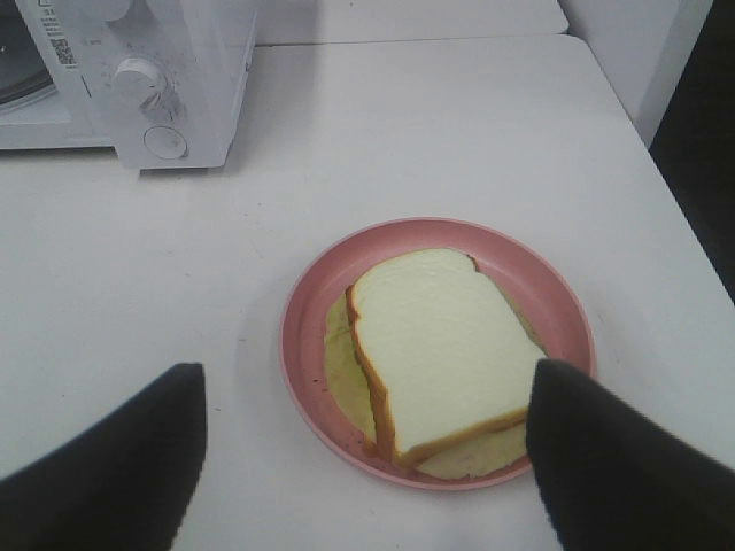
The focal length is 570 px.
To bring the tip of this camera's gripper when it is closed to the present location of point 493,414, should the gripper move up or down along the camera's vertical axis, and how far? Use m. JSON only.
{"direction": "down", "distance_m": 0.061}

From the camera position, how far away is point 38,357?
0.416 metres

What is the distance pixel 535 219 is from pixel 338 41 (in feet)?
1.173

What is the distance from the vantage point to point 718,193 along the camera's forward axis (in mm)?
1430

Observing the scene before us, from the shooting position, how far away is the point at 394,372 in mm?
344

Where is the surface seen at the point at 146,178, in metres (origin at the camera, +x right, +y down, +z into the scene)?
(-0.208, -0.070, 0.543)

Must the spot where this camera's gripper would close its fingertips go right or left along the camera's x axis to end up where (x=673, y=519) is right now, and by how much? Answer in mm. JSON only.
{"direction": "right", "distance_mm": 37}

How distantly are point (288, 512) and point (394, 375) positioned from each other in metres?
0.100

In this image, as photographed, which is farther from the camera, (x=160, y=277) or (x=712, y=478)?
(x=160, y=277)

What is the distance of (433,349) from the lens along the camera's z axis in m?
0.354

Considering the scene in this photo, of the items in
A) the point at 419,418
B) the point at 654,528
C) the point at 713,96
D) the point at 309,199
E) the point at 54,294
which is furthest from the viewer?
the point at 713,96

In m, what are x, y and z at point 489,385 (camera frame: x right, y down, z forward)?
(0.072, 0.078, 0.338)

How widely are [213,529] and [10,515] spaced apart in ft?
0.989

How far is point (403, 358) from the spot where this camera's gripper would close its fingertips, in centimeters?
23.3

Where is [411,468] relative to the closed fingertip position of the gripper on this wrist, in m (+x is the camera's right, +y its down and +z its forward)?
(0.026, 0.094, 0.213)

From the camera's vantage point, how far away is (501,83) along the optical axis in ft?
2.079

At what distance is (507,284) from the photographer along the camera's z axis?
17.26 inches

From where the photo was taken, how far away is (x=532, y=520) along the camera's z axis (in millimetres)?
332

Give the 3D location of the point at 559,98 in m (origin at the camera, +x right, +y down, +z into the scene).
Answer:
(0.205, -0.164, 0.612)

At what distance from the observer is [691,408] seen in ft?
1.240

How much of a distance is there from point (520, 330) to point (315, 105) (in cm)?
36.1

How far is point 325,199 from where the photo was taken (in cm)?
51.7

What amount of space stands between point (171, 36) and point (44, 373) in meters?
0.261

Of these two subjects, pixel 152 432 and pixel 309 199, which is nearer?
pixel 152 432

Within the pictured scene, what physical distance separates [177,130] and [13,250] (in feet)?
0.559

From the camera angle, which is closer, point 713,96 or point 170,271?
point 170,271

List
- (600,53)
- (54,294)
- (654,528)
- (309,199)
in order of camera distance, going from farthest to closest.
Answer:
(600,53) → (309,199) → (54,294) → (654,528)
